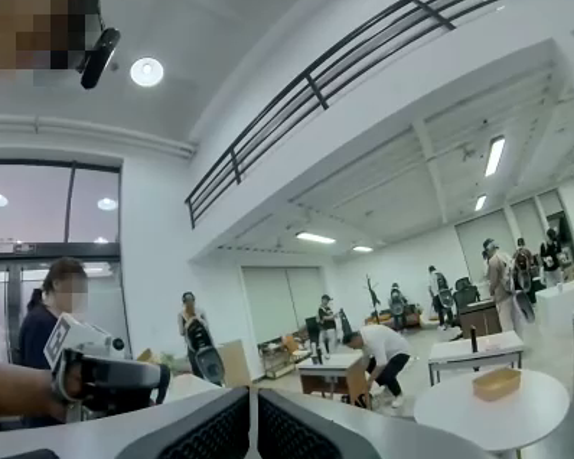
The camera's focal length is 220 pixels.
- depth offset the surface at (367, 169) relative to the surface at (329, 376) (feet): 4.0
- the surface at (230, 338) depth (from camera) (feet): 12.0
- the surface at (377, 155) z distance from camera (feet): 8.8
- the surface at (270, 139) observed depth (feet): 9.5
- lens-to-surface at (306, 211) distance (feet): 11.9
